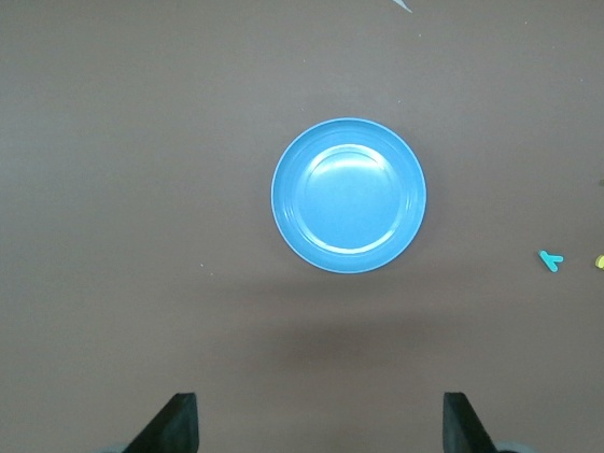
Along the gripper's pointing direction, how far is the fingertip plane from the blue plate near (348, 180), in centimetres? The approach-axis offset between the TCP and the blue plate near (348, 180) is 39.3 centimetres.
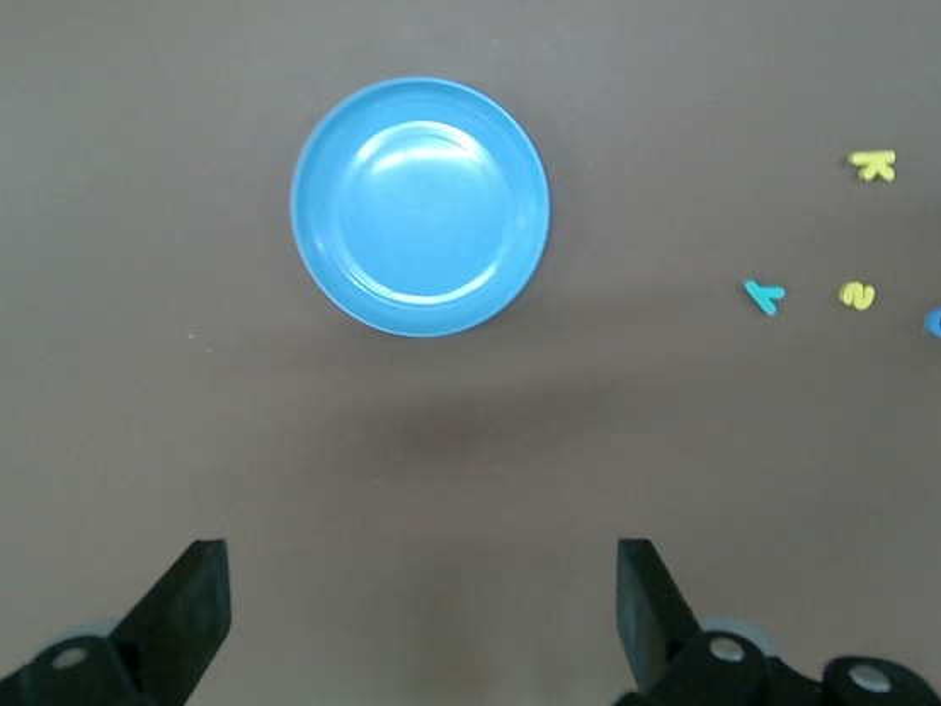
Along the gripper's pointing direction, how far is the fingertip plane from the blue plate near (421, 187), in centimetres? The approach-axis offset between the TCP and the blue plate near (421, 187) is 36.7 centimetres.
